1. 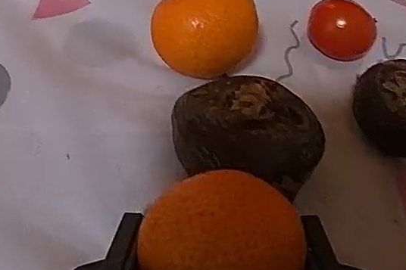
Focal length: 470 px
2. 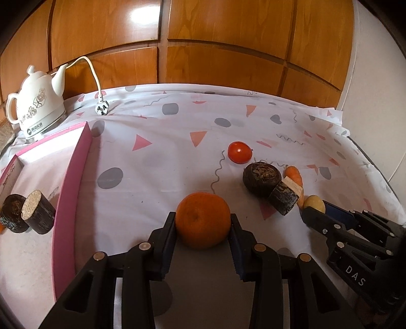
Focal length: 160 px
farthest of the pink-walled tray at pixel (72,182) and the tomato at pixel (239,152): The tomato.
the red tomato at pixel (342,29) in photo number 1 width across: 0.032m.
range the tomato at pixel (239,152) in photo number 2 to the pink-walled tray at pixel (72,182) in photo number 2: 0.183m.
